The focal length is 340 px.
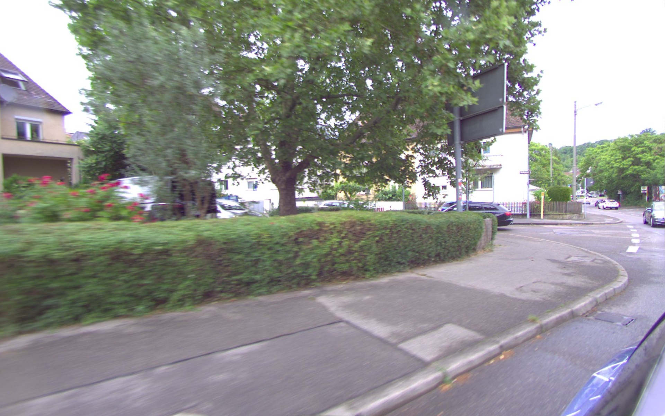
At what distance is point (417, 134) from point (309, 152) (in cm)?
395

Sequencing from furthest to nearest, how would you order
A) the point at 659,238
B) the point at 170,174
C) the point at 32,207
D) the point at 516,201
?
the point at 516,201, the point at 659,238, the point at 170,174, the point at 32,207

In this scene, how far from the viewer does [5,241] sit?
3.27m

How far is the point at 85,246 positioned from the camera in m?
3.52

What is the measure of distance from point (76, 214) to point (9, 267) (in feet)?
5.68

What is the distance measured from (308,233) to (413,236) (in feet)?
7.68

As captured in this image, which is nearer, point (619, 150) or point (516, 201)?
point (516, 201)

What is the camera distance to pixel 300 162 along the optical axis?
37.7ft

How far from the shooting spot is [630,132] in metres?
63.7

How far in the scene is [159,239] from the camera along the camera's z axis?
3977 millimetres

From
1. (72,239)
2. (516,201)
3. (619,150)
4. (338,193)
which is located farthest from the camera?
(619,150)

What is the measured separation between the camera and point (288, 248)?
4.92 m

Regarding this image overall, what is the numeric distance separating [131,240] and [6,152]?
22340mm

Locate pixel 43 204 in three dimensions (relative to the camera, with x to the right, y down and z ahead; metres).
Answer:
(-3.87, 0.00, 4.68)

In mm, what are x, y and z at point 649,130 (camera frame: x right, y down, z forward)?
(53857, -11856, 57544)

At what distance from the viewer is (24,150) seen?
65.5 ft

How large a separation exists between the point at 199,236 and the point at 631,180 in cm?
7741

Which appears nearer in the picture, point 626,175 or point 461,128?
point 461,128

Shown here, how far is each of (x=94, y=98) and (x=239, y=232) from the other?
128 inches

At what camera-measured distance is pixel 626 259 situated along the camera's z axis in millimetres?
9307

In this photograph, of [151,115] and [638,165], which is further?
[638,165]

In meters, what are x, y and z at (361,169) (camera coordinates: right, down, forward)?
(1.50, -1.49, 15.46)

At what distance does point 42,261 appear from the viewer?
332 cm
